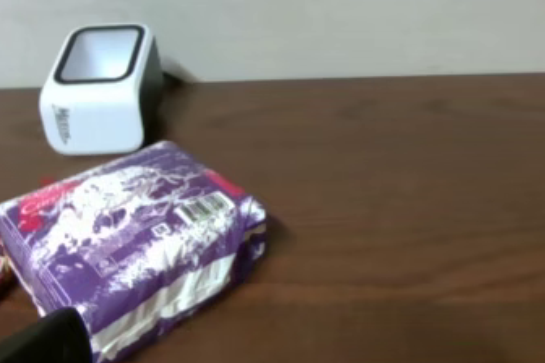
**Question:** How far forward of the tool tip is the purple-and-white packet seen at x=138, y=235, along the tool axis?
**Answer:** About 0.167 m

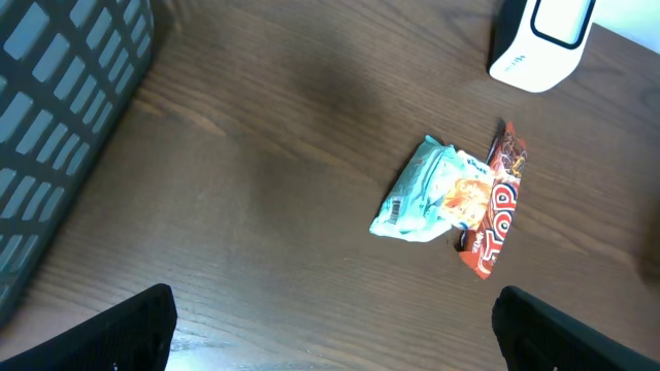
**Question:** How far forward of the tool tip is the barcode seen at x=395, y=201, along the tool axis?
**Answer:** About 0.223 m

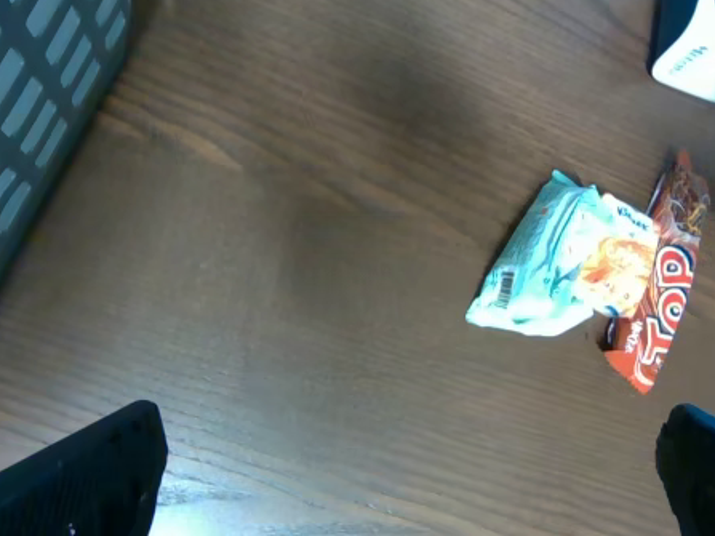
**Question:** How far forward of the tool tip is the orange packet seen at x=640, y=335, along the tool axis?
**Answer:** About 0.222 m

